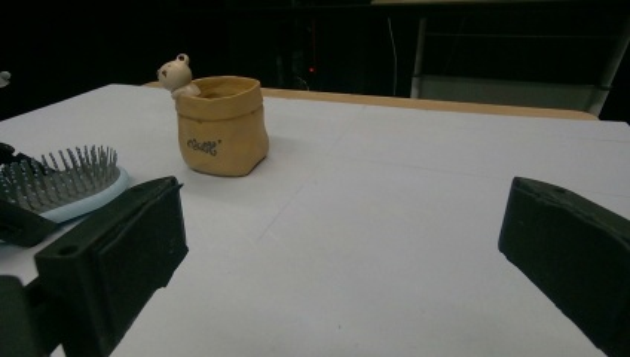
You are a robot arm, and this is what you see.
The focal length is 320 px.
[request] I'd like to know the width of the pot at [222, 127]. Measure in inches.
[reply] 3.0 inches
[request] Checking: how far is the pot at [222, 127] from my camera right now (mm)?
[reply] 275 millimetres
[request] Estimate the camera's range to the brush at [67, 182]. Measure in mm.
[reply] 261 millimetres
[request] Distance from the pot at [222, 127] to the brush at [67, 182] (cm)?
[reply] 13.2 centimetres
